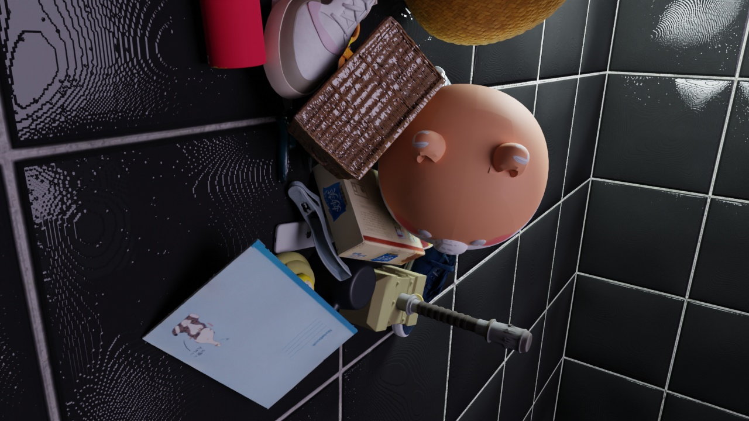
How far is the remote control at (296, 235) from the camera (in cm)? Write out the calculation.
Edges: (274, 237), (313, 237)
Physical span across the line of sight ~ 6.2 cm
Apparent span = 313 - 274 = 39 px
Focal length ~ 540 px
Depth = focal length * physical span / apparent span = 540 * 6.2 / 39 = 85.8 cm
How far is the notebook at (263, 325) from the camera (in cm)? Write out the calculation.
Edges: (144, 340), (356, 330)
Physical span across the line of sight ~ 28.6 cm
Apparent span = sqrt((356 - 144)**2 + (340 - 330)**2) = 212 px
Depth = focal length * physical span / apparent span = 540 * 28.6 / 212 = 72.8 cm
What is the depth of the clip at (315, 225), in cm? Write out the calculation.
Edges: (295, 181), (345, 280)
Physical span across the line of sight ~ 17.8 cm
Apparent span = sqrt((345 - 295)**2 + (280 - 181)**2) = 111 px
Depth = focal length * physical span / apparent span = 540 * 17.8 / 111 = 86.6 cm
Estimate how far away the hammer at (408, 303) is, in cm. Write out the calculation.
Edges: (340, 309), (530, 347)
Physical span across the line of sight ~ 34.7 cm
Apparent span = sqrt((530 - 340)**2 + (347 - 309)**2) = 194 px
Depth = focal length * physical span / apparent span = 540 * 34.7 / 194 = 96.6 cm
